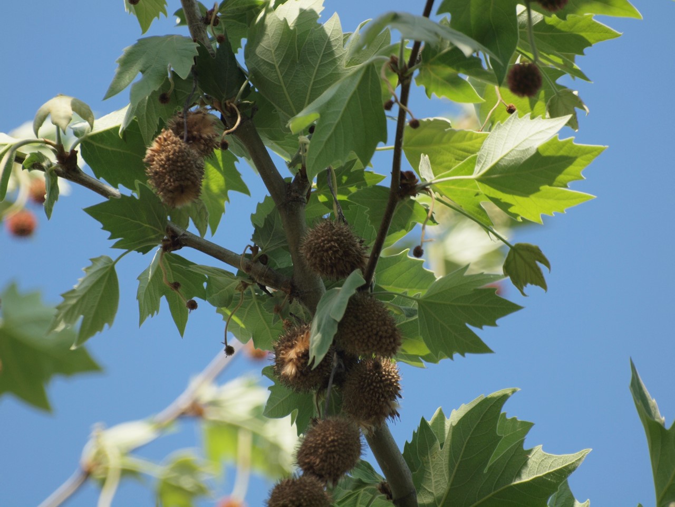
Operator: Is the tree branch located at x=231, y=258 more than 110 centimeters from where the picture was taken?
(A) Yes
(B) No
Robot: B
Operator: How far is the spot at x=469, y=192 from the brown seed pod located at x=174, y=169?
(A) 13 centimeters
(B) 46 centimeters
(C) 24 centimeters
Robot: A
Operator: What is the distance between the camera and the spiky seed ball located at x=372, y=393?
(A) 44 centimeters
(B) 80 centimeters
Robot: A
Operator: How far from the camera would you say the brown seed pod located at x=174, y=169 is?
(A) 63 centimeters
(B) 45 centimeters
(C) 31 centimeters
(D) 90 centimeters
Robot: B
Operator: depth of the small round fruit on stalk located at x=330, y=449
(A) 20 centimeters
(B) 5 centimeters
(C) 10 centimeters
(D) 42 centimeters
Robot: D
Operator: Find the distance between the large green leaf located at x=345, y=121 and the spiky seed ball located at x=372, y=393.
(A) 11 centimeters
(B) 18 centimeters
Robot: A
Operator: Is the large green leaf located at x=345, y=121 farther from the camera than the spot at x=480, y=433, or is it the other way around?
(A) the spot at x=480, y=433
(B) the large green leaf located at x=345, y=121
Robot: A
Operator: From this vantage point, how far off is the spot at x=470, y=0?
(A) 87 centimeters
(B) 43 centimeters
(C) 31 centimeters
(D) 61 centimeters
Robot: B
